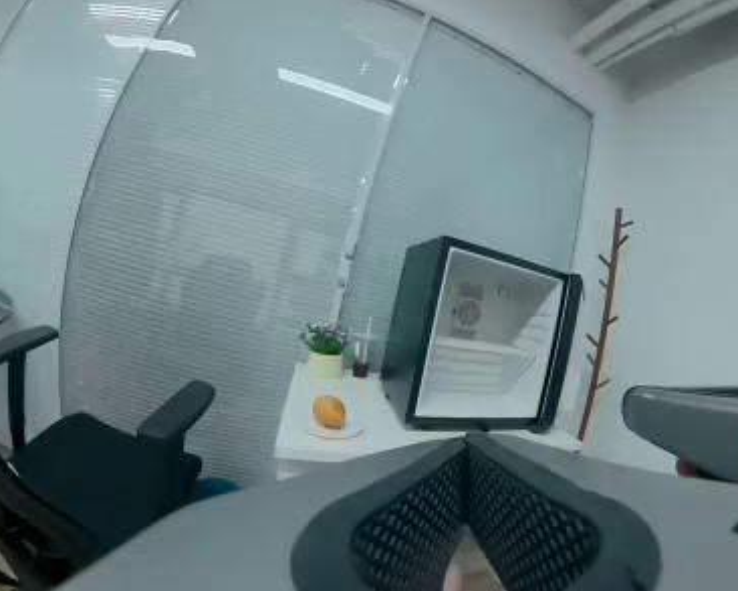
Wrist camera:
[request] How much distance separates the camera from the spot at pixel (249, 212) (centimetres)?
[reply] approx. 110.6 centimetres
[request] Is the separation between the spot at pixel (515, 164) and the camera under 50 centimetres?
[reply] nope
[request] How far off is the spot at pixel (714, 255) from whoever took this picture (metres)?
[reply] approx. 0.733 metres
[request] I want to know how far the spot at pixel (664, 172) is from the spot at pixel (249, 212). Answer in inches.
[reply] approx. 76.8 inches
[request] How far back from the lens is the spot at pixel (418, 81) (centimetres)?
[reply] approx. 114.2 centimetres
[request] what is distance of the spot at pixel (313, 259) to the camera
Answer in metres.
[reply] approx. 1.149 metres
